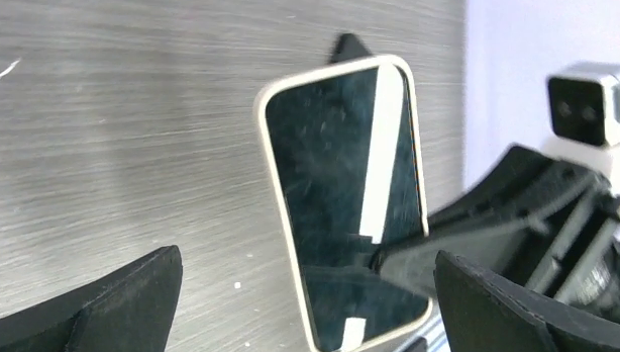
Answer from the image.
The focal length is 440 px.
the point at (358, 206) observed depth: 21.0 cm.
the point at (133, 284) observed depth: 10.8 cm.
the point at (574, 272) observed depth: 22.5 cm.
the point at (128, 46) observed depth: 31.4 cm.
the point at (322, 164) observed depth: 19.7 cm.
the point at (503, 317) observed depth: 9.2 cm.
